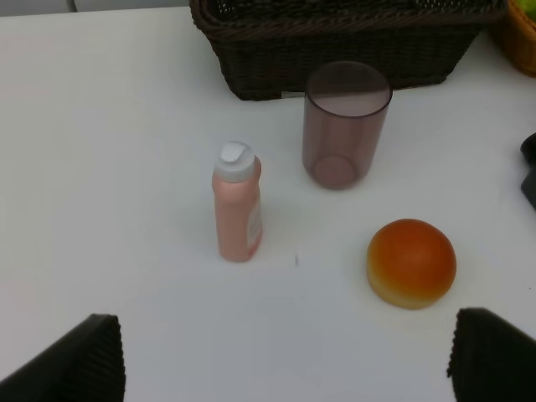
[request] how much sideways and how much vertical for the gripper to target the dark brown basket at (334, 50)
[reply] Right by 2.3 inches, up by 0.8 inches
[request] Estimate the straight-line distance from the gripper tips to the red-orange round fruit.
[reply] 10.4 inches
[request] Does the extended centerline of the gripper come within 1 inch of the pink white-capped bottle? Answer yes or no.
[reply] No
[request] side-to-side offset of the translucent purple cup from fingertips
[reply] Right by 2.2 inches
[request] Question for the scene: gripper goes 9 inches ahead in its facing direction — is the dark brown basket still beyond it? Answer yes or no.
[reply] Yes
